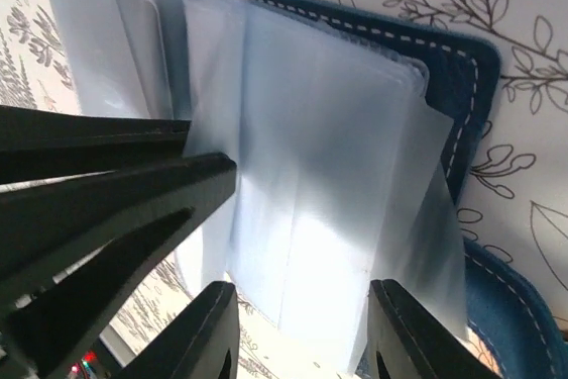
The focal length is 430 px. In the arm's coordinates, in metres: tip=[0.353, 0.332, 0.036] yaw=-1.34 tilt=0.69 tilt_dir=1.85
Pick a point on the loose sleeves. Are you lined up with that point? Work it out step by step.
Loose sleeves: pixel (325, 156)
Going straight down, the gripper lands at: (356, 259)
Offset right in the image ≈ -0.008 m
Offset up in the image ≈ 0.026 m
Image right, in the arm's axes = (cos(yaw), sin(yaw)) = (cos(-1.34), sin(-1.34)) = (0.229, -0.973)
Image up, in the arm's axes = (-sin(yaw), cos(yaw)) = (0.973, 0.229)
Move = offset right · image right + offset up · image up = -0.008 · (0.229, -0.973) + 0.026 · (0.973, 0.229) = (0.023, 0.014) m
Target = tip + move = (0.353, 0.332) + (0.023, 0.014) = (0.376, 0.346) m
Distance to move = √(0.023² + 0.014²) = 0.027 m
Lined up (within 0.02 m)? 0.027 ≥ 0.02, so no
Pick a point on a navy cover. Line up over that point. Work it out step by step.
Navy cover: pixel (467, 95)
Going straight down, the gripper lands at: (356, 259)
Offset right in the image ≈ 0.020 m
Offset up in the image ≈ 0.045 m
Image right, in the arm's axes = (cos(yaw), sin(yaw)) = (cos(-1.34), sin(-1.34)) = (0.229, -0.973)
Image up, in the arm's axes = (-sin(yaw), cos(yaw)) = (0.973, 0.229)
Move = offset right · image right + offset up · image up = 0.020 · (0.229, -0.973) + 0.045 · (0.973, 0.229) = (0.048, -0.009) m
Target = tip + move = (0.353, 0.332) + (0.048, -0.009) = (0.401, 0.323) m
Distance to move = √(0.048² + (-0.009)²) = 0.049 m
Lined up to begin with (within 0.02 m)? 0.049 ≥ 0.02, so no
